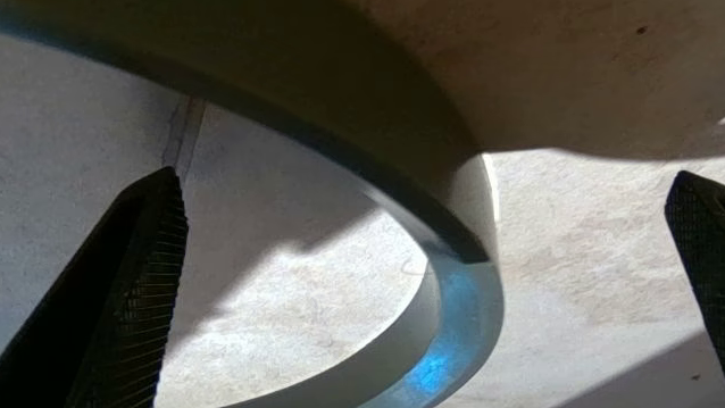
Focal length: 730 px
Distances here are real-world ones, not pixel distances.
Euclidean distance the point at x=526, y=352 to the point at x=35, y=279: 14 centimeters
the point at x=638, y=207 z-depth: 15 centimeters
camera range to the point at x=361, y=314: 18 centimeters
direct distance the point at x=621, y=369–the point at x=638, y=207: 12 centimeters
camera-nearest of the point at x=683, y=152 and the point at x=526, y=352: The point at x=683, y=152
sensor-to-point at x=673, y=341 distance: 23 centimeters
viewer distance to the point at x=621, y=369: 25 centimeters
